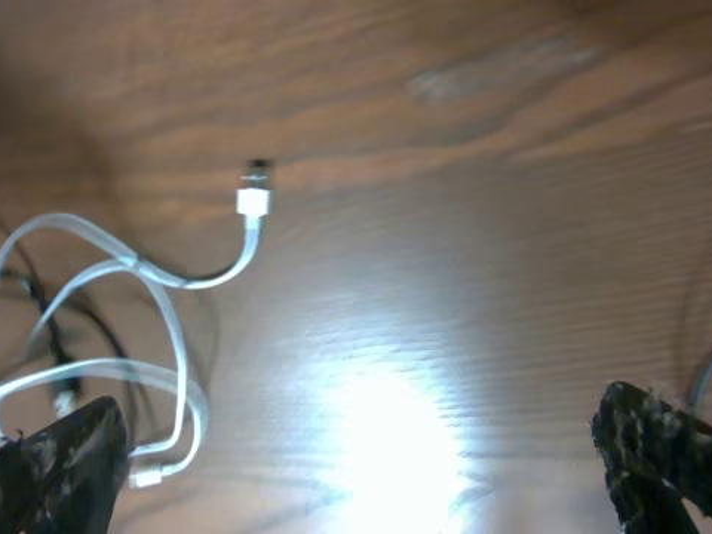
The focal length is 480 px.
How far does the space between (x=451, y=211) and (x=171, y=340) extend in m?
0.187

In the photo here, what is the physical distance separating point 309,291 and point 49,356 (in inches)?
7.52

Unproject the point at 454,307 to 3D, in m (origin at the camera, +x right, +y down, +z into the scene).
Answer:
(0.053, 0.022, 0.260)

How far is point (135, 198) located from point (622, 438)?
27.6 centimetres

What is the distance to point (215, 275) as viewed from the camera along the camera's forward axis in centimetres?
28.3

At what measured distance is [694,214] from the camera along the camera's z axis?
229 millimetres

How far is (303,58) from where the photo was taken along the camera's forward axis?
0.247 meters

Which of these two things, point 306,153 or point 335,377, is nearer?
point 306,153

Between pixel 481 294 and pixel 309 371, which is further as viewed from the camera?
pixel 309 371

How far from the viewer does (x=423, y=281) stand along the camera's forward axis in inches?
10.26

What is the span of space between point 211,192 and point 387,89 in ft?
0.370

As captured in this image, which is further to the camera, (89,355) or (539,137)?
(89,355)

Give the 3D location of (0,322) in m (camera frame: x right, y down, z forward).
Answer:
(-0.241, 0.038, 0.321)

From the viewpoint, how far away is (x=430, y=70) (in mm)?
237

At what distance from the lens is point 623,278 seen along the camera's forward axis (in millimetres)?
241

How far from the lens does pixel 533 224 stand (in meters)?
0.244

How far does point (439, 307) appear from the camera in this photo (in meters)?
0.262
